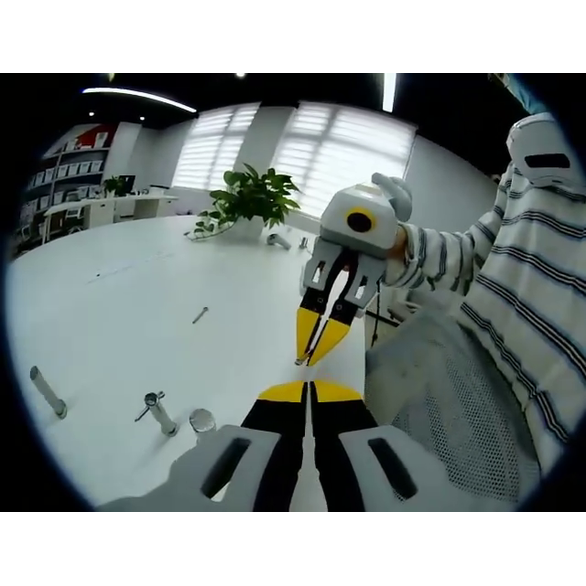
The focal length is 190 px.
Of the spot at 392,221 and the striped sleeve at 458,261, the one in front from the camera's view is the spot at 392,221.
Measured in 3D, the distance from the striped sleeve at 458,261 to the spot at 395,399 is 0.251 m.
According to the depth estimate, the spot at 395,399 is 0.250 m from the camera.
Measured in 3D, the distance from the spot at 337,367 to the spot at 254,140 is 3.169 m.
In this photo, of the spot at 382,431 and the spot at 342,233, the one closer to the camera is the spot at 382,431.
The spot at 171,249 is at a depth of 0.491 m.
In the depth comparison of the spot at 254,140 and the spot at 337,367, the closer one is the spot at 337,367.
